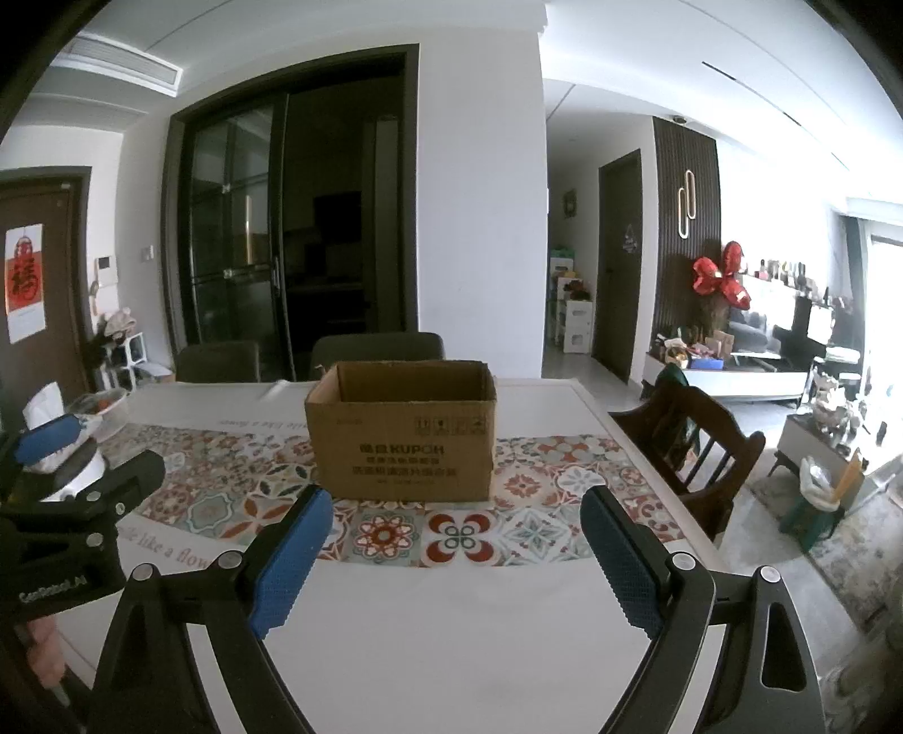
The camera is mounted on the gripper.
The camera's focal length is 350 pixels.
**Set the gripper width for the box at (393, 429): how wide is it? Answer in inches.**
8.9 inches.

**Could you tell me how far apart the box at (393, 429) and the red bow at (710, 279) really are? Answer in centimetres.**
275.2 centimetres.

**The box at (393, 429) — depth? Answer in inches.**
15.7 inches.

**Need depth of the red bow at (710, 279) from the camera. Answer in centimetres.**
205.1 centimetres.

